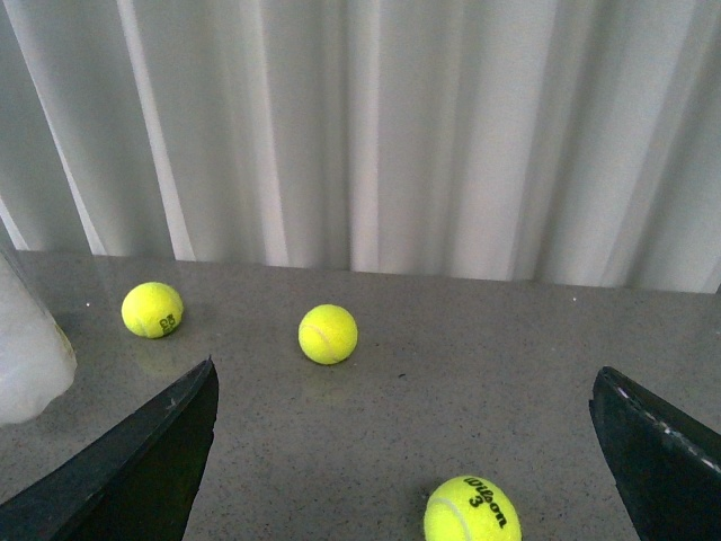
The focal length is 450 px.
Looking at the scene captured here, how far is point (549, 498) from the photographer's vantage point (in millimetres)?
378

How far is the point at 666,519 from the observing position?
0.08 metres

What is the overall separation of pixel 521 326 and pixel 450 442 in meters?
0.23

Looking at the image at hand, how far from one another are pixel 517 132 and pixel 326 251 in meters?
0.34

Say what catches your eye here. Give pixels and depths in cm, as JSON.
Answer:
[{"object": "pale pleated curtain", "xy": [451, 135], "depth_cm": 62.3}]

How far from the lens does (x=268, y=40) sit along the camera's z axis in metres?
0.54

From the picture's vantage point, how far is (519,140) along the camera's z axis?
1.911 feet

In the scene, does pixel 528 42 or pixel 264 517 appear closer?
pixel 264 517

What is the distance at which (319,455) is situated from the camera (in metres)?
0.41

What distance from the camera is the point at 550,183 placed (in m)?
0.65

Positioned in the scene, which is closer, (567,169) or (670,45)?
(670,45)

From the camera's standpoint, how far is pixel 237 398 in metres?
0.47

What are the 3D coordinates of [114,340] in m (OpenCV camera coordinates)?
(-0.308, 0.081, 0.556)

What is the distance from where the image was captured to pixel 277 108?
0.58 meters

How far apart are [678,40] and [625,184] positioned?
173mm

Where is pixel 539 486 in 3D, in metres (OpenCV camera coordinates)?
(0.155, 0.183, 0.388)

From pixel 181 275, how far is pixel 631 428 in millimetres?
699
